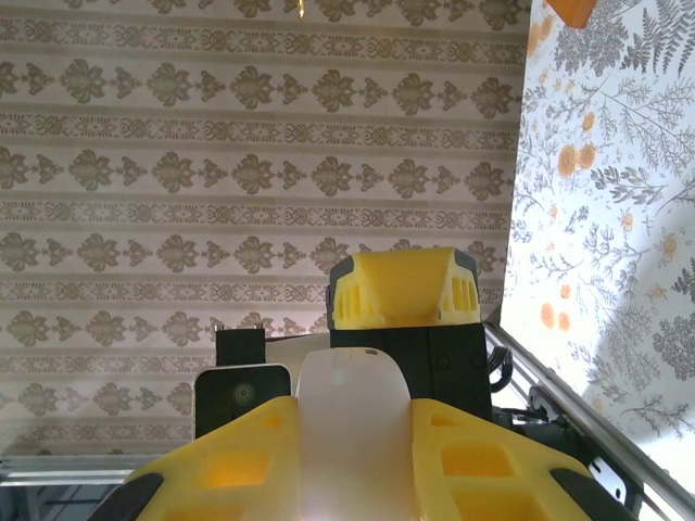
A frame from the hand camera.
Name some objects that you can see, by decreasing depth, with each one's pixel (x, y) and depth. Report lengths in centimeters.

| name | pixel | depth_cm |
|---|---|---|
| metal rail | [63, 470] | 80.5 |
| metal rail | [614, 442] | 43.6 |

